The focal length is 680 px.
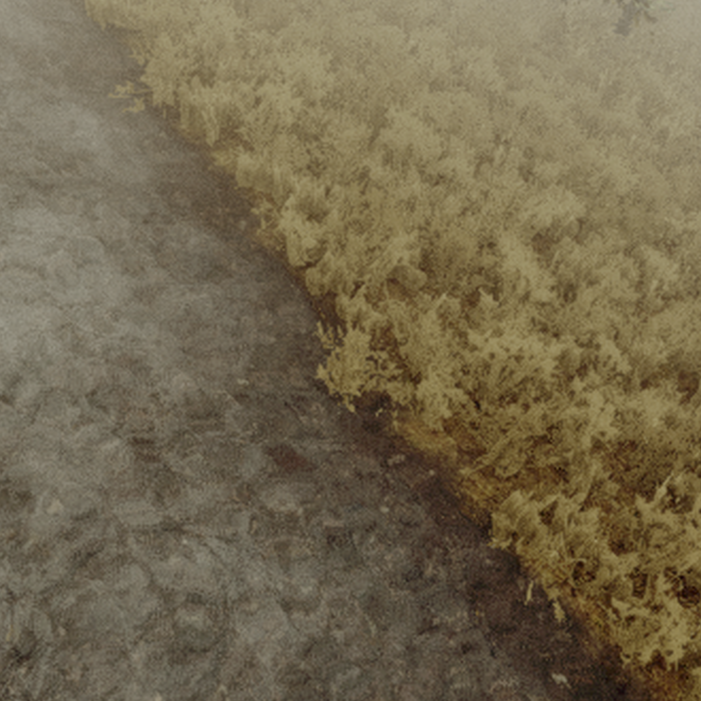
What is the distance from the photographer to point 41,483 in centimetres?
398

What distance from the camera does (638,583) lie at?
14.3ft

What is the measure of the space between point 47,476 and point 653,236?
605 cm

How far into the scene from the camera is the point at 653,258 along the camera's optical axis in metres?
6.29

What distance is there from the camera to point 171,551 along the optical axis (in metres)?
3.91

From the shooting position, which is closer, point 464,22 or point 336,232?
point 336,232

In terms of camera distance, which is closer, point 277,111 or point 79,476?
point 79,476

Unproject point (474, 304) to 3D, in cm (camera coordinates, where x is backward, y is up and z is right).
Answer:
(-571, 41, 108)

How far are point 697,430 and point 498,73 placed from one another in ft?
19.6

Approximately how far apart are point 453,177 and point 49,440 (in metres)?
4.35

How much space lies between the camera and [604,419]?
14.9 ft

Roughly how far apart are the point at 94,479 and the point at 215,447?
64 centimetres

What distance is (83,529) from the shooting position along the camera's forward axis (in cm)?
388

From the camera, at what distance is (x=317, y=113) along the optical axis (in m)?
6.54

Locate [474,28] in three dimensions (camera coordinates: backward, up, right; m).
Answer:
(-9.10, 4.69, 1.80)

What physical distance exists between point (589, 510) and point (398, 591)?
4.18 ft

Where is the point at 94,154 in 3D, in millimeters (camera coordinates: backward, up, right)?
(-5768, 1664, -2074)

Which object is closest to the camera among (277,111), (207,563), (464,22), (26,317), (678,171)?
(207,563)

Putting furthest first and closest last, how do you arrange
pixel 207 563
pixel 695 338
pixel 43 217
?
pixel 695 338 → pixel 43 217 → pixel 207 563

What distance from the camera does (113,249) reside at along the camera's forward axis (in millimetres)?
5142

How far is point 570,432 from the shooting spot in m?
4.69

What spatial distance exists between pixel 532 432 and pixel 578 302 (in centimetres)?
150

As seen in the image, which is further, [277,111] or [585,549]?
[277,111]
